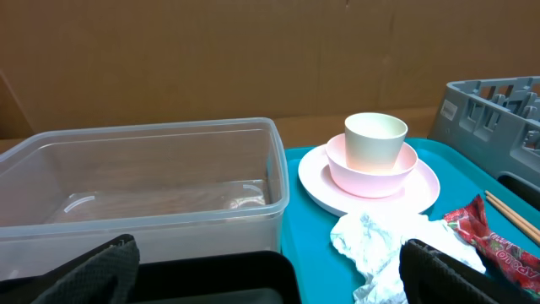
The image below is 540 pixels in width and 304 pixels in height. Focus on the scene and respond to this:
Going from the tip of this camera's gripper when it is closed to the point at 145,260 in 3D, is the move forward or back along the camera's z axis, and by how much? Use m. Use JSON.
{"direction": "forward", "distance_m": 0.144}

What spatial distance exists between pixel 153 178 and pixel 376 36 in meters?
0.502

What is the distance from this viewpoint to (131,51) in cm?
52.9

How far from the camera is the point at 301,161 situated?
1.363ft

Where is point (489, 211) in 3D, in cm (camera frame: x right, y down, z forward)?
(27.3, 7.3, 33.8)

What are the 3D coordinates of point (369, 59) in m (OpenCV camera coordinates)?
(0.209, -0.199, 0.581)

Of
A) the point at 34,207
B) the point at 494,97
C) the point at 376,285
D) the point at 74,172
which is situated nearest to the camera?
the point at 376,285

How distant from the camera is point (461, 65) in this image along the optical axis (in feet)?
2.000

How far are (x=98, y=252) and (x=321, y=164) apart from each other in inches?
14.27

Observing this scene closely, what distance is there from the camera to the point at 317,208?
356 mm

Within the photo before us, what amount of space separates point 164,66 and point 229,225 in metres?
0.438

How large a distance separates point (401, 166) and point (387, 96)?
32.3 centimetres

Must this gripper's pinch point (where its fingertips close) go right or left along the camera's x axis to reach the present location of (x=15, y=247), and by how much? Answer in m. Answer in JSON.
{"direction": "left", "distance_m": 0.203}

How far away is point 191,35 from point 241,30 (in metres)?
0.096

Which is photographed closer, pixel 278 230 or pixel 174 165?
pixel 278 230

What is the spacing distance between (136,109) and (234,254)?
468 mm

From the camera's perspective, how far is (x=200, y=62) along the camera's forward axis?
55.2 centimetres

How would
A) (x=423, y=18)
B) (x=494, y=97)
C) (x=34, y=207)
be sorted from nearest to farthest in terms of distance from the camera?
(x=34, y=207), (x=494, y=97), (x=423, y=18)

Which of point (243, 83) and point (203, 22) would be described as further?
point (243, 83)

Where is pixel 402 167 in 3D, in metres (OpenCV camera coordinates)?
(0.172, 0.019, 0.355)

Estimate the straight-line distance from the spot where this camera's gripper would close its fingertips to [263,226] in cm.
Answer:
14.0

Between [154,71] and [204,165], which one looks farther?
[154,71]

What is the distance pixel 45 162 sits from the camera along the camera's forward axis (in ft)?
1.172

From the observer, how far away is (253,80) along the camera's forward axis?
1.901 ft

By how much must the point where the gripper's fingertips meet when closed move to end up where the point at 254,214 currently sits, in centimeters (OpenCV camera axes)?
(-1.2, 1.5, 12.4)

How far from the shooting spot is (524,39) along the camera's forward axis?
1.959ft

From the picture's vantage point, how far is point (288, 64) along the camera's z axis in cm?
56.9
